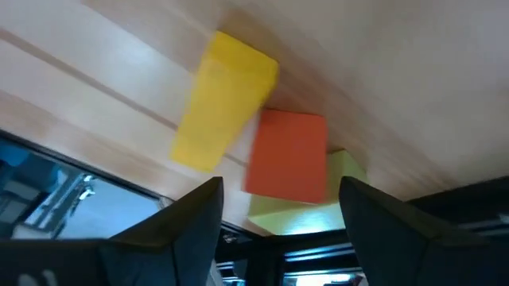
[request] What's the forward offset of the light green block located at (x=348, y=170) from the fingertips along the tool axis? (in cm)
[reply] The light green block located at (x=348, y=170): 2.5 cm.
[request] What's the forward offset of the red block located at (x=288, y=156) from the fingertips along the tool axis? (in cm)
[reply] The red block located at (x=288, y=156): 0.6 cm.
[request] Is the yellow block located at (x=224, y=100) within 1.8 cm of the gripper's line of approach?
[reply] Nope
[request] How should the TCP move vertically in its camera image, up or down, to point straight at the red block located at (x=288, y=156)?
[reply] Go up.
[request] Lateral offset, tool tip to the light green block located at (x=348, y=170)? (in cm)
[reply] Probably 3.7 cm right.
[request] Estimate the left/right move needed to align the gripper with the red block located at (x=288, y=156). (in cm)
[reply] 0.3 cm right, approximately.
